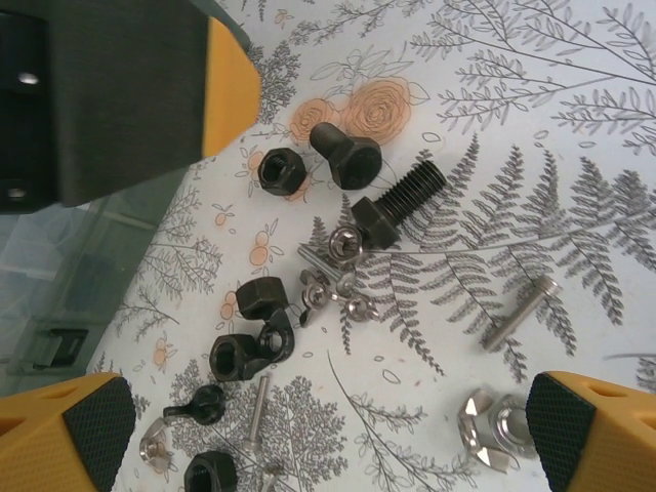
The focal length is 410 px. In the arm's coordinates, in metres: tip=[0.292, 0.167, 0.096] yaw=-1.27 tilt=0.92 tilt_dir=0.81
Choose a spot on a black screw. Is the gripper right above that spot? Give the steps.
Black screw: at (379, 217)
Going straight down, the gripper lands at: (443, 383)
Gap right in the image ≈ -0.013 m
Gap up in the image ≈ 0.065 m
Image right, in the arm's axes = (cos(yaw), sin(yaw)) = (cos(-1.27), sin(-1.27)) = (0.296, -0.955)
Image up, in the arm's axes = (-sin(yaw), cos(yaw)) = (0.955, 0.296)
Move = gap right × image right + gap up × image up = -0.013 × (0.296, -0.955) + 0.065 × (0.955, 0.296) = (0.058, 0.032) m
New position = tip + move = (0.292, 0.167) + (0.058, 0.032) = (0.350, 0.199) m
Length of the move = √(0.058² + 0.032²) = 0.066 m
Lined up (within 0.02 m)? 0.066 ≥ 0.02, so no
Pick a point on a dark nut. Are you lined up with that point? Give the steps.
Dark nut: at (281, 171)
Going straight down, the gripper lands at: (443, 383)
Gap right in the image ≈ -0.078 m
Gap up in the image ≈ 0.111 m
Image right, in the arm's axes = (cos(yaw), sin(yaw)) = (cos(-1.27), sin(-1.27)) = (0.296, -0.955)
Image up, in the arm's axes = (-sin(yaw), cos(yaw)) = (0.955, 0.296)
Move = gap right × image right + gap up × image up = -0.078 × (0.296, -0.955) + 0.111 × (0.955, 0.296) = (0.083, 0.107) m
New position = tip + move = (0.292, 0.167) + (0.083, 0.107) = (0.375, 0.274) m
Length of the move = √(0.083² + 0.107²) = 0.135 m
Lined up (within 0.02 m)? 0.135 ≥ 0.02, so no
